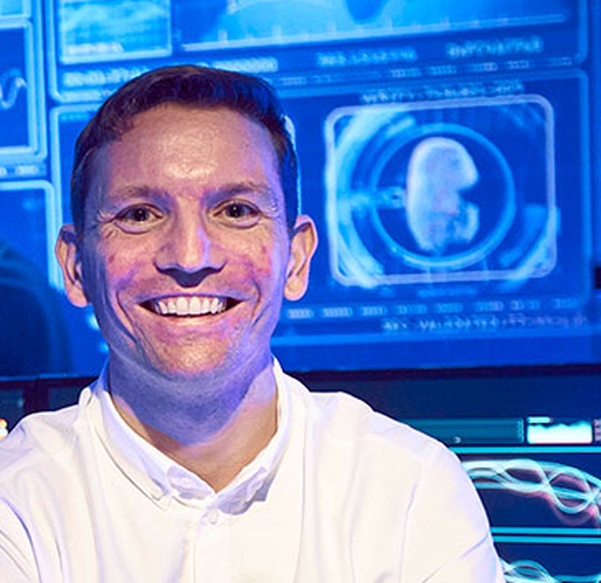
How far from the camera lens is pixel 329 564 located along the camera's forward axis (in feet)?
3.83

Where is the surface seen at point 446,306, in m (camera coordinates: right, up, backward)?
(0.30, -0.03, -2.40)

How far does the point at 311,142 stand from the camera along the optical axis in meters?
2.45

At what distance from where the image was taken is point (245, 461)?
1233 millimetres

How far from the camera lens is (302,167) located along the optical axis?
2451 millimetres

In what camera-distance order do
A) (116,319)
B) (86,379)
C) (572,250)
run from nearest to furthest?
(116,319), (86,379), (572,250)

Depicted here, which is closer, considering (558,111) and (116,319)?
(116,319)

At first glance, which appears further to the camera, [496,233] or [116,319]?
[496,233]

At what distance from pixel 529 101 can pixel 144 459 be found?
146cm

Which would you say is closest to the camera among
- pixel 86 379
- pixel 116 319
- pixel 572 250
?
pixel 116 319

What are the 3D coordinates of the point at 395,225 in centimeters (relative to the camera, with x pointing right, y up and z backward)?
(20, 14, -243)

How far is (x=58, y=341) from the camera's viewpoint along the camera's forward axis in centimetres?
249

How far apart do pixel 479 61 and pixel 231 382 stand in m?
1.42

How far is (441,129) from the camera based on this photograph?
2403 millimetres

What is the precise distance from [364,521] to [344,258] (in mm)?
1288

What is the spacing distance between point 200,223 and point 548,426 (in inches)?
19.1

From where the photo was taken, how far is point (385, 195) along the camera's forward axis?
2429 mm

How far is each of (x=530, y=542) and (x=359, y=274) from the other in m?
1.16

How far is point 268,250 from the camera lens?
1.16 meters

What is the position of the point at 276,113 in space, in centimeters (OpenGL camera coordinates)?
(-3, 19, -122)

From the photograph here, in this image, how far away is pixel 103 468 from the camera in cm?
120

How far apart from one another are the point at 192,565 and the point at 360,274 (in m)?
1.34

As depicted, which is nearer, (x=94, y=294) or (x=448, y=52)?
(x=94, y=294)
